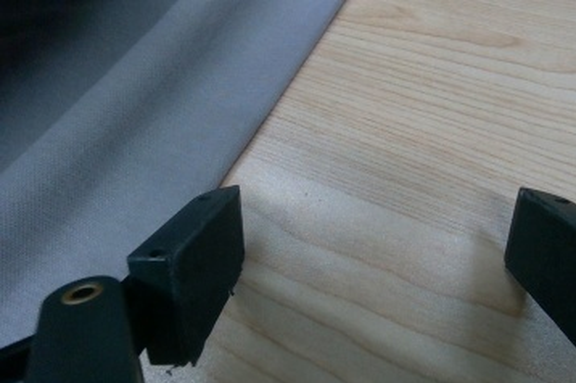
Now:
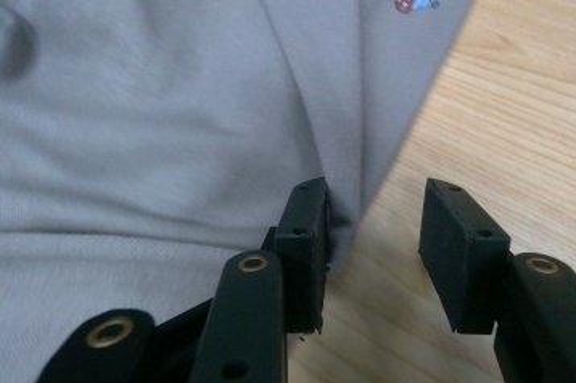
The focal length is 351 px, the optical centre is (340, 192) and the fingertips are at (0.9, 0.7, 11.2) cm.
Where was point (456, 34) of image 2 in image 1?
[344, 8]
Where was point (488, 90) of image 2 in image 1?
[382, 53]
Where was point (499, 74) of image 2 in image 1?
[394, 39]
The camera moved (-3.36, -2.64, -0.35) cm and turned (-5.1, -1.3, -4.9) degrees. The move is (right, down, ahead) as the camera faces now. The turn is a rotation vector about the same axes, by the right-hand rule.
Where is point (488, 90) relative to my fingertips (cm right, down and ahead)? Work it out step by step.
Match in image 1: (382, 53)
Lens distortion: small
Corrected for the turn = (382, 53) rotated by (5.1, 1.3, 4.9) degrees = (406, 20)
Shift in x = 406 - 488 = -82 px
Pixels from centre = 406 - 340 = 66 px
Depth = (focal length * move right - pixels from centre * move ahead) / shift = (351 * (-3.36) - 66 * (-0.35)) / (-82) = (-1179.36 - (-23.1)) / (-82) = -1156.26 / (-82) = 14.1 cm
Right of the camera = (x - centre x) * depth / focal length = (488 - 340) * 14.1 / 351 = 5.9 cm
Down from the camera = (y - centre y) * depth / focal length = (90 - 192) * 14.1 / 351 = -4.1 cm
From the fingertips = (right, down, depth) - fingertips = (5.9, -4.1, 14.1) - (0.9, 0.7, 11.2) = (5.0, -4.8, 2.9) cm
Between the fingers? no
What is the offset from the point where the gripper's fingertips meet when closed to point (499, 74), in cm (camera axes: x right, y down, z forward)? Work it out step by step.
Match in image 1: (394, 39)
Lens distortion: small
Corrected for the turn = (394, 39) rotated by (5.1, 1.3, 4.9) degrees = (420, 5)
Shift in x = 420 - 499 = -79 px
Pixels from centre = 420 - 340 = 80 px
Depth = (focal length * move right - pixels from centre * move ahead) / shift = (351 * (-3.36) - 80 * (-0.35)) / (-79) = (-1179.36 - (-28)) / (-79) = -1151.36 / (-79) = 14.6 cm
Right of the camera = (x - centre x) * depth / focal length = (499 - 340) * 14.6 / 351 = 6.6 cm
Down from the camera = (y - centre y) * depth / focal length = (74 - 192) * 14.6 / 351 = -4.9 cm
From the fingertips = (right, down, depth) - fingertips = (6.6, -4.9, 14.6) - (0.9, 0.7, 11.2) = (5.7, -5.6, 3.4) cm
Between the fingers? no
